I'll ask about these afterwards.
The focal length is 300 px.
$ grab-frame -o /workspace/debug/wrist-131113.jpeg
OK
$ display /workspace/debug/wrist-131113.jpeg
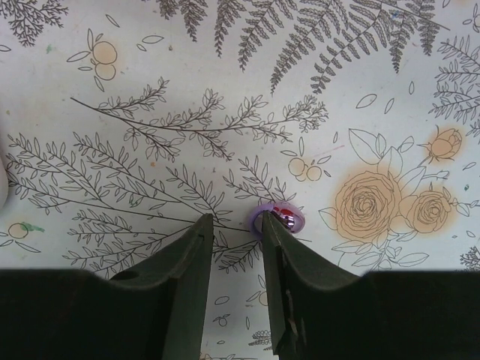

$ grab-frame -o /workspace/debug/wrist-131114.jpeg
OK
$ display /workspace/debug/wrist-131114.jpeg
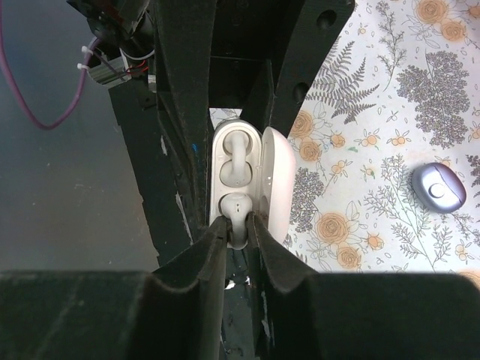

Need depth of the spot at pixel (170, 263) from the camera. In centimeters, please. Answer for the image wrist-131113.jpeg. Roughly 8.5cm
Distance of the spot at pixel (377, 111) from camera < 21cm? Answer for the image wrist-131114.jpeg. No
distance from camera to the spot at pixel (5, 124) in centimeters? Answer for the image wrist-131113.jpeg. Roughly 13.0cm
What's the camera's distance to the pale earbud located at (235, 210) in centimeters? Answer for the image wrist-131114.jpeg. Roughly 14.2cm
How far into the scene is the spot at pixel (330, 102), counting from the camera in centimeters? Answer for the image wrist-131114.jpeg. Roughly 40.3cm
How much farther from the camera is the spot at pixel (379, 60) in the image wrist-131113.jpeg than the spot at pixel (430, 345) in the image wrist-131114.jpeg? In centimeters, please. 12.0cm
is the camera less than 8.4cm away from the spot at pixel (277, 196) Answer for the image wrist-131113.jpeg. No
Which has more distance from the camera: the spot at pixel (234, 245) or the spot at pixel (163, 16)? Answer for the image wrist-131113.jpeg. The spot at pixel (234, 245)
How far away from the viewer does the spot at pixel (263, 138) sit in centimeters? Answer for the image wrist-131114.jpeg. Roughly 14.1cm
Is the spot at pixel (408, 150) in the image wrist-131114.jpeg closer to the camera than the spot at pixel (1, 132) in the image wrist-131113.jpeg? No
